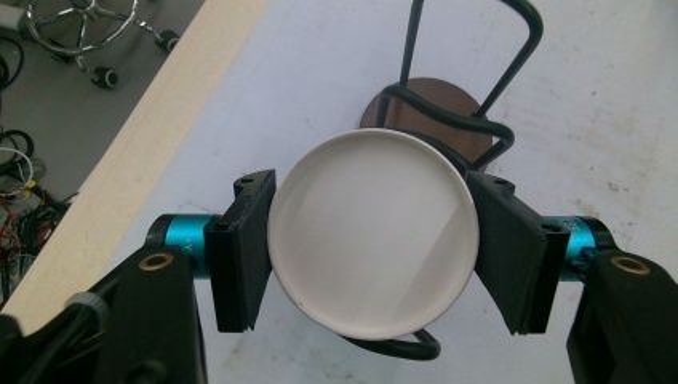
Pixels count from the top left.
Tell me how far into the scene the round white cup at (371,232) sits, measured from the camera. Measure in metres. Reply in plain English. About 0.095 m.
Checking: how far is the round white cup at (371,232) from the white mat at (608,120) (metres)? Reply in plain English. Straight line: 0.300 m.
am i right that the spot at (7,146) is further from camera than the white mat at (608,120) Yes.
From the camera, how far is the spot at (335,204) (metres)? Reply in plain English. Maybe 0.096 m.
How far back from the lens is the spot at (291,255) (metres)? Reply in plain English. Looks like 0.095 m.
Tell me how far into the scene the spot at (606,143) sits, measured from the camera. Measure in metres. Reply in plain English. I'd say 0.284 m.
